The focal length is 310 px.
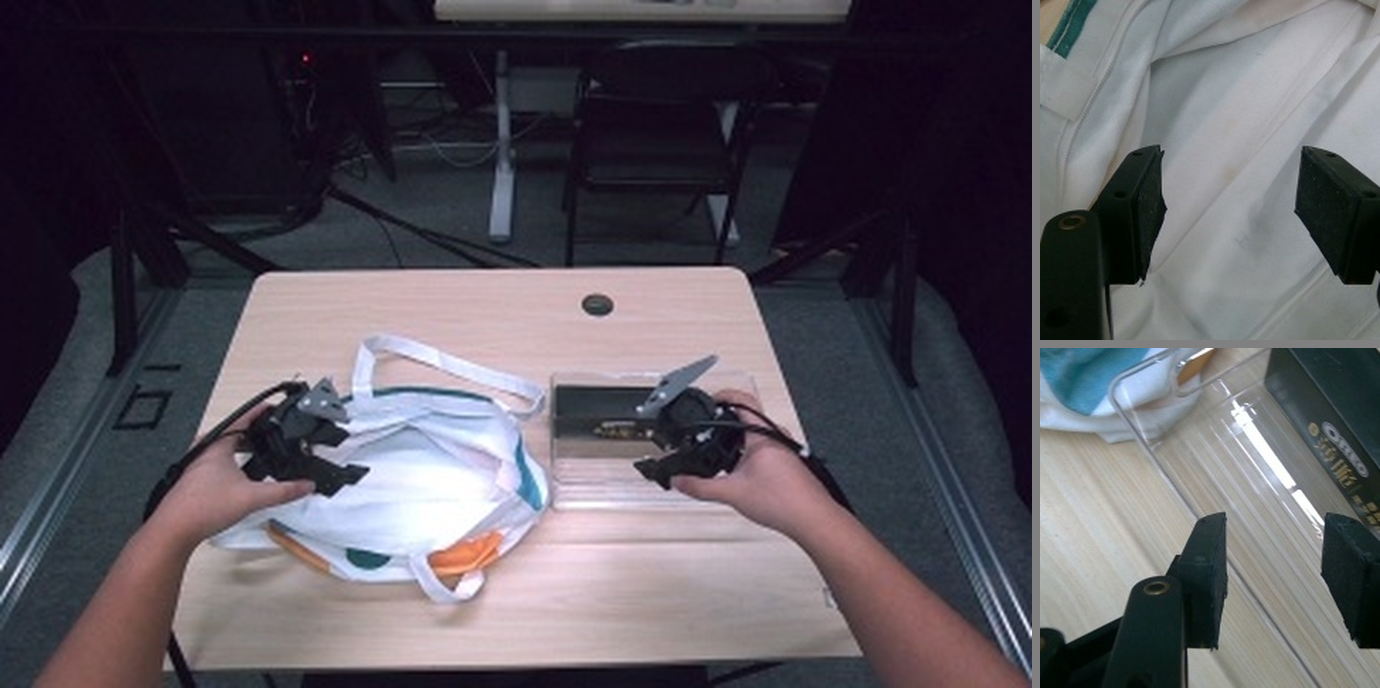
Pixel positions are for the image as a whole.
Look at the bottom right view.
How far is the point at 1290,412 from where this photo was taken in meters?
0.215

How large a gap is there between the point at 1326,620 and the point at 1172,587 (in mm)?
163

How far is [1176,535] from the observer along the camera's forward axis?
0.211m

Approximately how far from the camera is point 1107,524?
214 millimetres

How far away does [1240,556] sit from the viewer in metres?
0.207

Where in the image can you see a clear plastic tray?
(1183, 469)

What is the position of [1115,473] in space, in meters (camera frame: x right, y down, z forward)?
(-0.063, -0.030, 0.220)

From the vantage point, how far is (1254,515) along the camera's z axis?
21.2 cm

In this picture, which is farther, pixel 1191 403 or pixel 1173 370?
pixel 1191 403

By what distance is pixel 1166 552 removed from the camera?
209mm

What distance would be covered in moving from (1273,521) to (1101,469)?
0.403ft

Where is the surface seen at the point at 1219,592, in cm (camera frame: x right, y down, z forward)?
(0.3, 2.0, 8.2)

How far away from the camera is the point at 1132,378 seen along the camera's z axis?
178mm

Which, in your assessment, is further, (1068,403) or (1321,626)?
(1321,626)

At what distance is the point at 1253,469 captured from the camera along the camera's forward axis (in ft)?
0.716

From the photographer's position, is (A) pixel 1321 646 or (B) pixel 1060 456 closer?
(A) pixel 1321 646

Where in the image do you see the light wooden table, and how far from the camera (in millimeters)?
(1040, 532), 214 millimeters

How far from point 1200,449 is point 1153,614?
17.3cm

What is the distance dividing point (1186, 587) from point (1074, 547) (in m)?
0.160
